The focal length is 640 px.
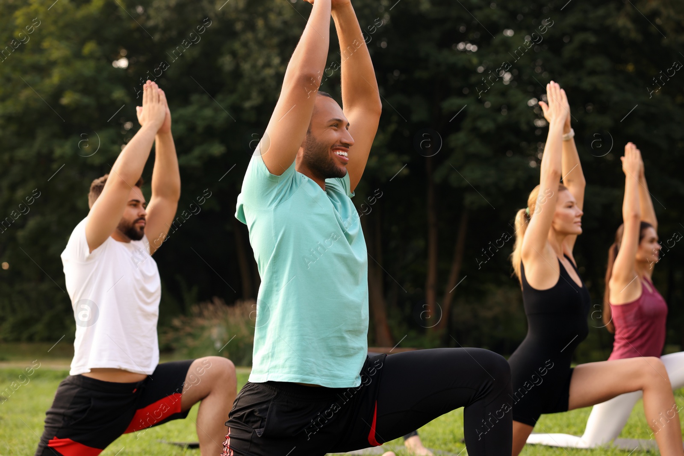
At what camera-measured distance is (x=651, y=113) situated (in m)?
14.4

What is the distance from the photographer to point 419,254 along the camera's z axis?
19484 millimetres

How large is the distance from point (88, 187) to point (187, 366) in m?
13.7

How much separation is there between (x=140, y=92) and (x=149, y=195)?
323 centimetres

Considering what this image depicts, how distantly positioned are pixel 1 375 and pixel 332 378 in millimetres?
10963

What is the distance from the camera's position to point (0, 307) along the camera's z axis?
18.7 meters

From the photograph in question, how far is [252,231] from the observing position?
90.7 inches

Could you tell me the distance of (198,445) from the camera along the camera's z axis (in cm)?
532

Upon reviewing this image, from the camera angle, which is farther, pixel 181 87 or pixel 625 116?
pixel 181 87

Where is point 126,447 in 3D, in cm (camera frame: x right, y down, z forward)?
(-182, 185, 541)

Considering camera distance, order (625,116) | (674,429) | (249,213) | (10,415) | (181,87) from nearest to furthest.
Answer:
(249,213), (674,429), (10,415), (625,116), (181,87)

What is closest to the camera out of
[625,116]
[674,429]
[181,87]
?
[674,429]

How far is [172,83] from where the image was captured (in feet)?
54.9

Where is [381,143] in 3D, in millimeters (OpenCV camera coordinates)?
(889, -1923, 14547)

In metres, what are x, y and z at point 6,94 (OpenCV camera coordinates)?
(-8.12, -3.23, 15.48)

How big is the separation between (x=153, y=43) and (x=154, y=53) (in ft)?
0.85

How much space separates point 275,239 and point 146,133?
1780 millimetres

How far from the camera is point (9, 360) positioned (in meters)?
14.7

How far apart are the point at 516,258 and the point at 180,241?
53.1ft

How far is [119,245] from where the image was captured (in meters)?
3.71

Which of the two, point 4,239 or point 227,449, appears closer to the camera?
point 227,449

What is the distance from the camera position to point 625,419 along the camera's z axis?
4.86 m

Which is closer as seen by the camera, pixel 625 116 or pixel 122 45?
pixel 625 116
